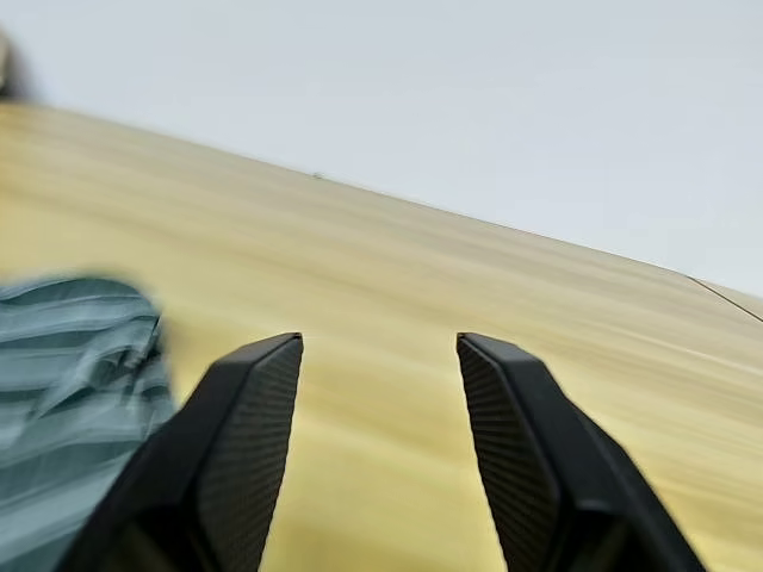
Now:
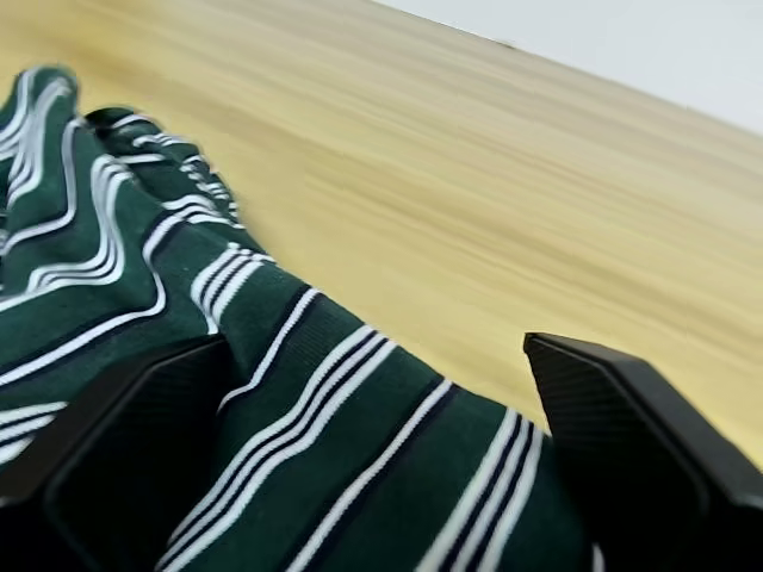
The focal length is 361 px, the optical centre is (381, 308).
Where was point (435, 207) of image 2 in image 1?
[277, 224]
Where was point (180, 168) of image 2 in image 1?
moved
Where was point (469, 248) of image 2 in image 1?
[291, 239]
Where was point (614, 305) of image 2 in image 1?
[357, 259]
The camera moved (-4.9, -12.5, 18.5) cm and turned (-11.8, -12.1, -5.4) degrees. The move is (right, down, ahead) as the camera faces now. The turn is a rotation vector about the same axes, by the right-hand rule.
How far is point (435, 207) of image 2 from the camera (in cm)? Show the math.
Match in image 1: (277, 224)
Lens distortion: small
Without the rotation = (277, 224) rotated by (11.8, 12.1, 5.4) degrees = (364, 139)
Disparity in x = 364 - 435 = -71 px
Pixels from centre = 364 - 381 = -17 px
Depth = (focal length · move right - pixels from centre · move ahead) / disparity = (361 · (-4.9) - (-17) · 18.5) / (-71) = (-1768.9 - (-314.5)) / (-71) = -1454.4 / (-71) = 20.5 cm
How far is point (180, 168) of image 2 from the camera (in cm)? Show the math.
Match in image 1: it moved, so can't triangulate
Depth by eye ≈ 15.2 cm
